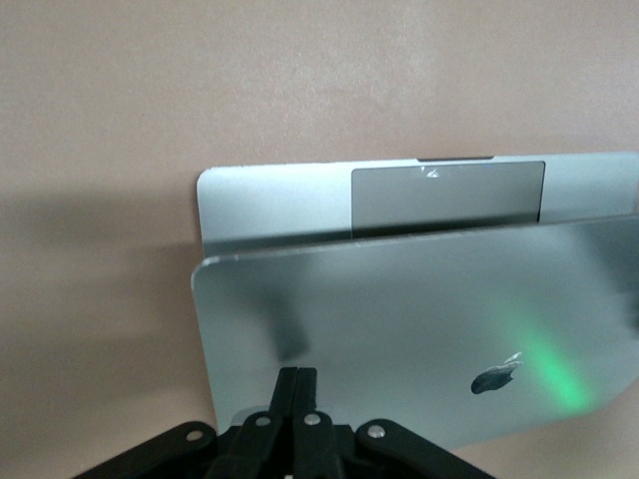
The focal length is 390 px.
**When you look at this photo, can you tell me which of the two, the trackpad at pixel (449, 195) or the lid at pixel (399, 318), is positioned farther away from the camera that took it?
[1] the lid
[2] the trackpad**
2

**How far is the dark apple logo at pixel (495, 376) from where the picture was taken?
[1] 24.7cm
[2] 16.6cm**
1

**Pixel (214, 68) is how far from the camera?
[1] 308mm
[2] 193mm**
2

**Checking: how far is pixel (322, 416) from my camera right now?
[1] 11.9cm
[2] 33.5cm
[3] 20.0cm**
1

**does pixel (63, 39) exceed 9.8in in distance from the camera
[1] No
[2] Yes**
1

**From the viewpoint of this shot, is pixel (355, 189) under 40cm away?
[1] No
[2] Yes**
2

